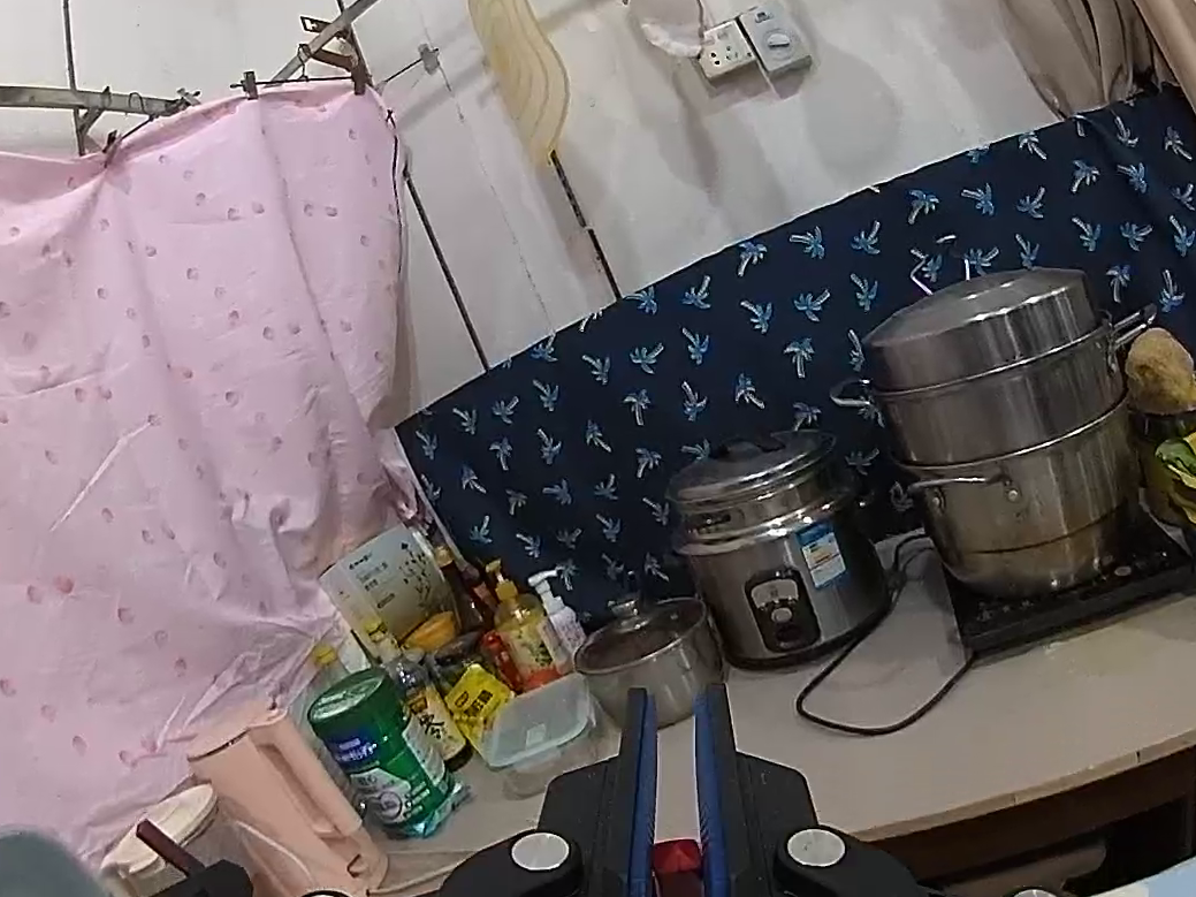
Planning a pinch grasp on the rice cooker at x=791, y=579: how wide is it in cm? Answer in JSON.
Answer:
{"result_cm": 21.9}
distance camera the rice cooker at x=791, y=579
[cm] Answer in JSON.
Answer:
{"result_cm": 84.0}
